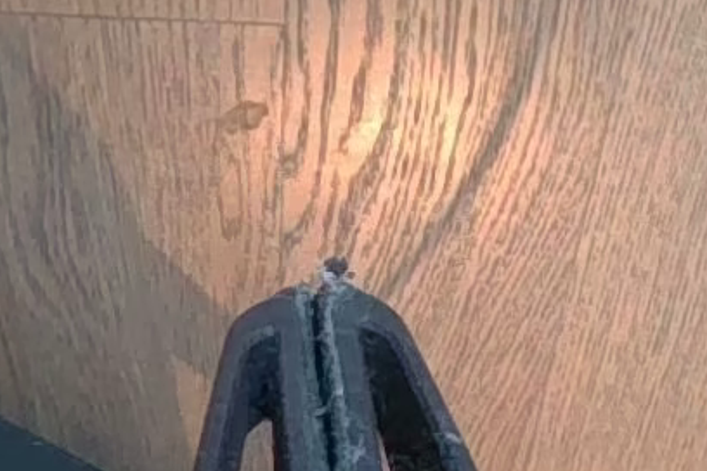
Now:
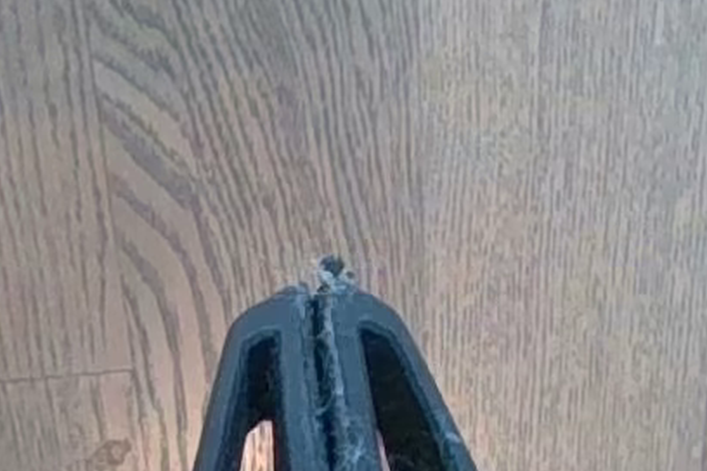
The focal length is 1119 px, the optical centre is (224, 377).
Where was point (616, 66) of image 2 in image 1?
out of view
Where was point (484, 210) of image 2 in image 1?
out of view
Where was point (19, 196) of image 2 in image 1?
out of view
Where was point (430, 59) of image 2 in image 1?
out of view
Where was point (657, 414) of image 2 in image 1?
out of view
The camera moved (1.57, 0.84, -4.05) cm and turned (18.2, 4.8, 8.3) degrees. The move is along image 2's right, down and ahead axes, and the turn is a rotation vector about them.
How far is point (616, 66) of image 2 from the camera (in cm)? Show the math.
Match in image 1: out of view, so can't triangulate
Depth: about 42.0 cm
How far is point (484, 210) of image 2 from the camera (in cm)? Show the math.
Match in image 1: out of view, so can't triangulate
Depth: about 44.2 cm
